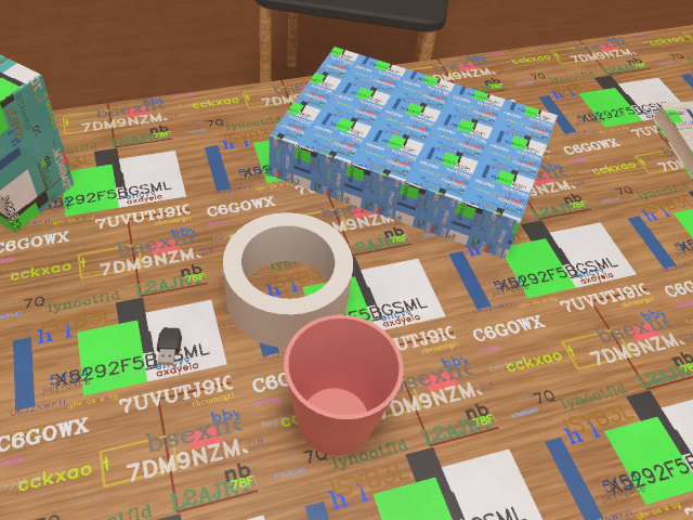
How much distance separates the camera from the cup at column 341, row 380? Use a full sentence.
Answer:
In this image, the depth of the cup at column 341, row 380 is roughly 558mm.
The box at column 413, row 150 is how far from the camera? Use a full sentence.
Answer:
The box at column 413, row 150 lies at roughly 674mm from the camera.
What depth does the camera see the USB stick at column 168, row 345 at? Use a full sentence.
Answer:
The USB stick at column 168, row 345 appears at a camera distance of 570mm.
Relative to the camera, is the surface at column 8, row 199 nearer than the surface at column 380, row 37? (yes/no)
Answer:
yes
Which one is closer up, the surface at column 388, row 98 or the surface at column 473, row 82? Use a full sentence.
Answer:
For the surface at column 388, row 98 versus the surface at column 473, row 82, closer to the camera is the surface at column 388, row 98.
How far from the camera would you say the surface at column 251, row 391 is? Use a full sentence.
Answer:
The surface at column 251, row 391 lies at roughly 561mm from the camera.
